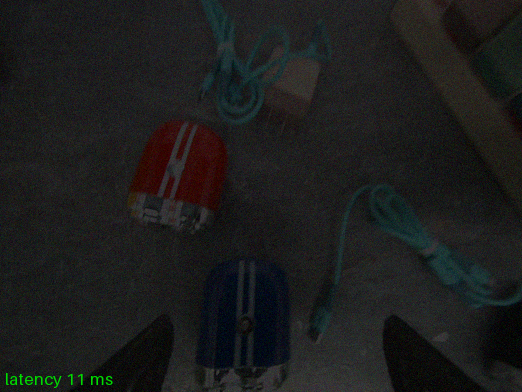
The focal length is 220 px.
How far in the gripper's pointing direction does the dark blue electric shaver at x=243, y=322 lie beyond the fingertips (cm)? 2 cm
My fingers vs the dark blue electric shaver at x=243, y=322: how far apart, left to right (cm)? 2 cm to the left
